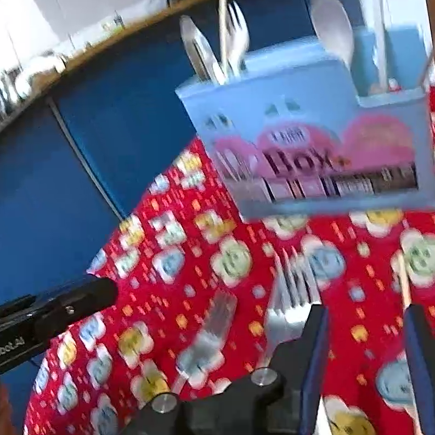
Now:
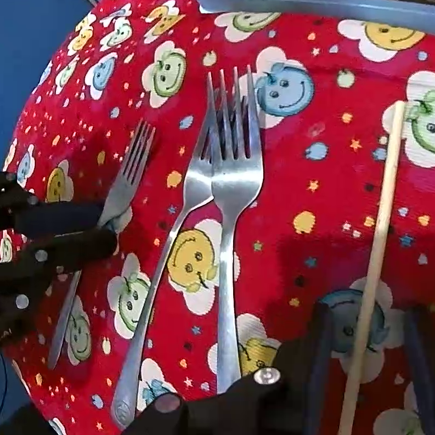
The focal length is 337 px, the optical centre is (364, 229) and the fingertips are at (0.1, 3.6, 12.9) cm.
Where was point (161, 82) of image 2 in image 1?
[232, 267]
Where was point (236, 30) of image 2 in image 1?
[282, 230]
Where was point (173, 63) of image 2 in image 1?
[240, 254]
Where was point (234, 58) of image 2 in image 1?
[286, 248]
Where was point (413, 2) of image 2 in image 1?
[391, 192]
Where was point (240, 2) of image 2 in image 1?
[279, 211]
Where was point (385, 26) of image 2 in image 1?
[378, 210]
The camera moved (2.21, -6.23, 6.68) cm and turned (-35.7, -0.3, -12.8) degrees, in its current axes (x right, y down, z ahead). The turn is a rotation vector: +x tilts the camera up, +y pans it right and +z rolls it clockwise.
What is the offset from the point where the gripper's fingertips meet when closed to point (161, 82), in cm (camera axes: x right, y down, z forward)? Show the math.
In image 1: (232, 267)
Lens distortion: too large to triangulate
Estimated depth ≈ 15.2 cm
Right of the camera ≈ -11.5 cm
Down from the camera ≈ -8.3 cm
From the fingertips = (right, down, depth) - fingertips = (-11.5, -8.3, 15.2) - (0.1, 3.6, 12.9) = (-11.6, -11.9, 2.3) cm
Between the fingers? no
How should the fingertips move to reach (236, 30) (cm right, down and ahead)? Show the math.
In image 1: (282, 230)
Lens distortion: too large to triangulate
Estimated depth ≈ 14.4 cm
Right of the camera ≈ -6.7 cm
Down from the camera ≈ -10.4 cm
From the fingertips = (right, down, depth) - fingertips = (-6.7, -10.4, 14.4) - (0.1, 3.6, 12.9) = (-6.8, -14.0, 1.5) cm
Between the fingers? no
